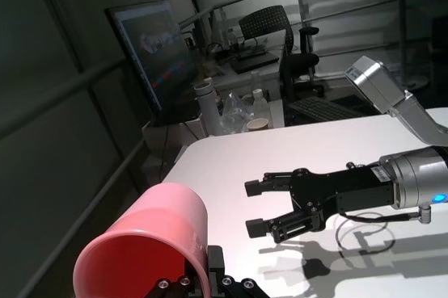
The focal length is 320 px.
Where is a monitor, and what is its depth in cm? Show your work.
Pixel: (146, 29)
Edges: (136, 5), (179, 96)
Span in pixels = sqrt((179 - 136)^2 + (96 - 5)^2) = 101 px
True span: about 36.2 cm
Depth = focal length * true span / span in pixels = 320 * 36.2 / 101 = 114.7 cm
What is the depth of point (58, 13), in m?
1.268
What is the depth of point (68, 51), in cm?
129.6
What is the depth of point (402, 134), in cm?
59.4
